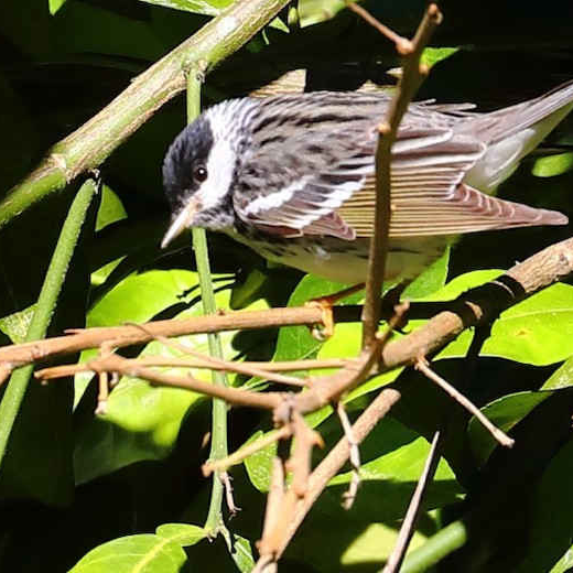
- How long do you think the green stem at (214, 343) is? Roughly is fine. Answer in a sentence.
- Taking its longest dimension, the green stem at (214, 343) measures about 4 inches.
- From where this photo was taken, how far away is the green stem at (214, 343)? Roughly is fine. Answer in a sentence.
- The estimated depth of the green stem at (214, 343) from the camera is 18 inches.
